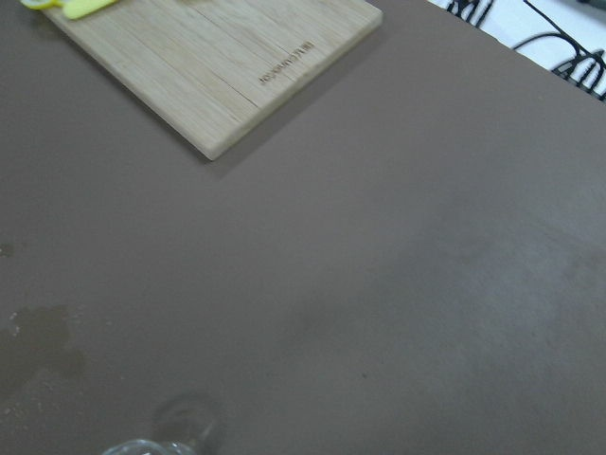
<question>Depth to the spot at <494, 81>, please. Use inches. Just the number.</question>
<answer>17.0</answer>
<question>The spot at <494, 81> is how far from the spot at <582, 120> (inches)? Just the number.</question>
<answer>3.5</answer>
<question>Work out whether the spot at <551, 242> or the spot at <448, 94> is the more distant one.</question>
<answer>spot at <448, 94></answer>
